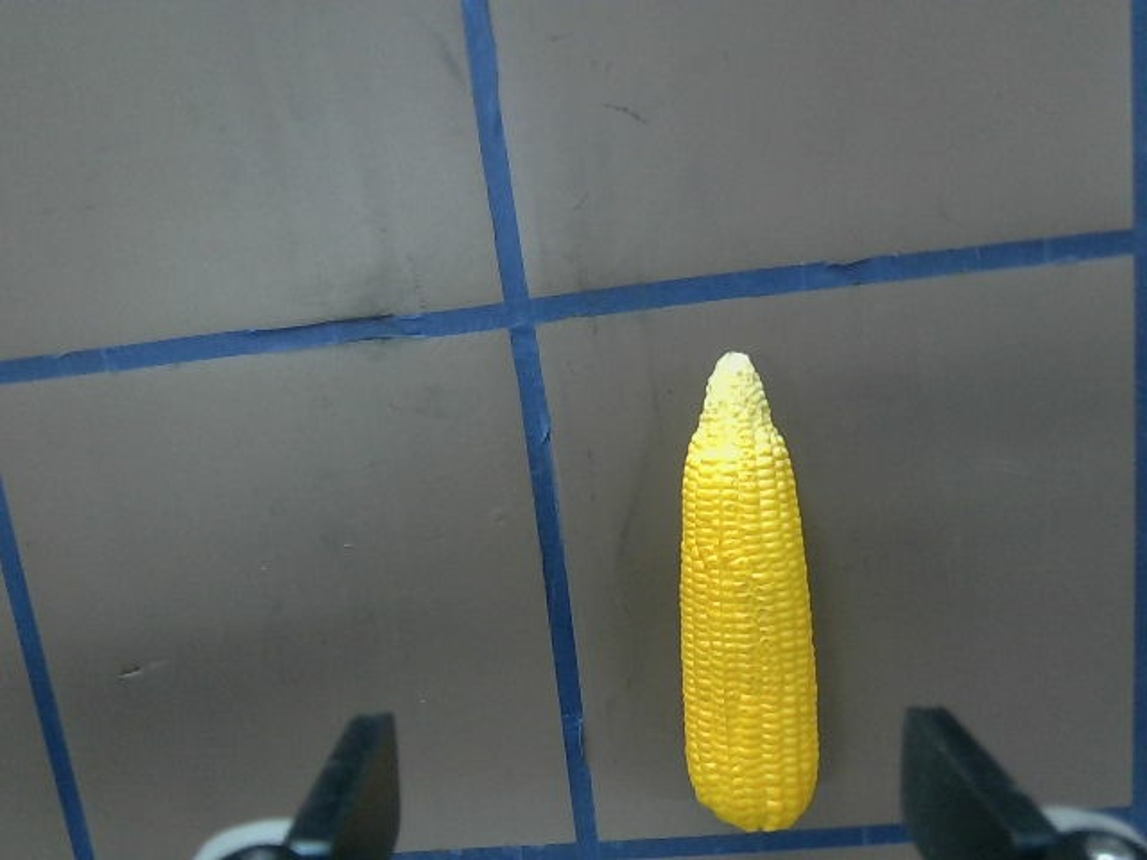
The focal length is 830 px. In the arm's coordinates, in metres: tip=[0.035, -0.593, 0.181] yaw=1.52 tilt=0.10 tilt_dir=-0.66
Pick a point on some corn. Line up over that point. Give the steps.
Corn: pixel (748, 608)
Where the gripper would land: (633, 491)
Offset right in the image ≈ 0.041 m
Offset up in the image ≈ -0.032 m
Image right, in the arm's axes = (cos(yaw), sin(yaw)) = (cos(1.52), sin(1.52)) = (0.051, 0.999)
Image up, in the arm's axes = (-sin(yaw), cos(yaw)) = (-0.999, 0.051)
Move = offset right × image right + offset up × image up = 0.041 × (0.051, 0.999) + (-0.032) × (-0.999, 0.051) = (0.034, 0.039) m
Goal = tip + move = (0.035, -0.593) + (0.034, 0.039) = (0.069, -0.554) m
Length of the move = √(0.034² + 0.039²) = 0.052 m
Already lined up (within 0.02 m)? 0.052 ≥ 0.02, so no
